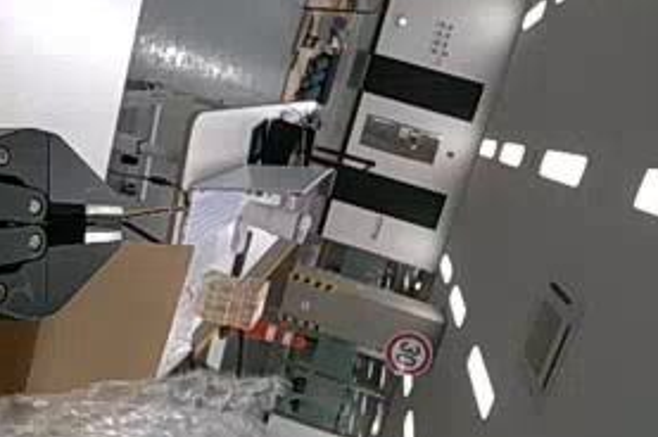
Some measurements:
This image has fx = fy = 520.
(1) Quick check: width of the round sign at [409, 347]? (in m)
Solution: 0.46
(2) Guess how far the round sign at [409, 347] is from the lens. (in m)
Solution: 5.01
